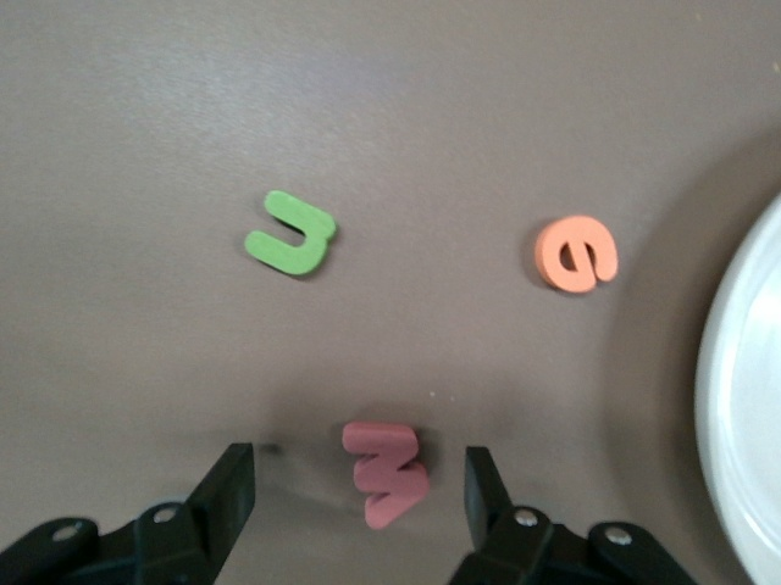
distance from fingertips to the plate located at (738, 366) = 134 mm
